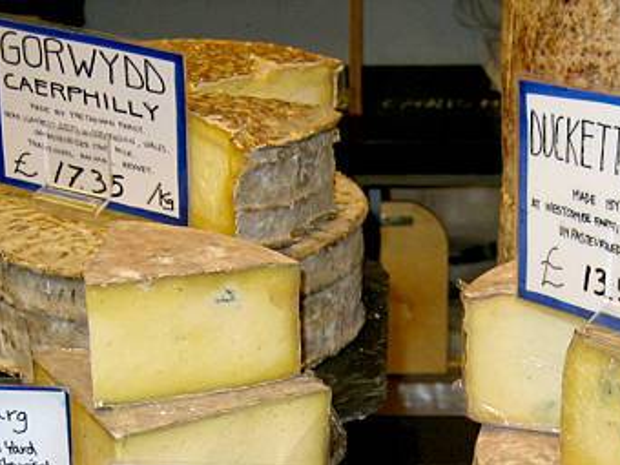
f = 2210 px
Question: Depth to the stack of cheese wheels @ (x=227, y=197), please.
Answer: Close to 148 centimetres.

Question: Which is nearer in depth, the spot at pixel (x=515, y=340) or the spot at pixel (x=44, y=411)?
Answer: Pretty sure it's the spot at pixel (x=44, y=411).

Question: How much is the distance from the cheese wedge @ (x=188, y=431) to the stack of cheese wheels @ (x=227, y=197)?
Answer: Roughly 28 centimetres in a straight line.

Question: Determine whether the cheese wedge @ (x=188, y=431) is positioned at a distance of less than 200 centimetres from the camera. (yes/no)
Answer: Yes

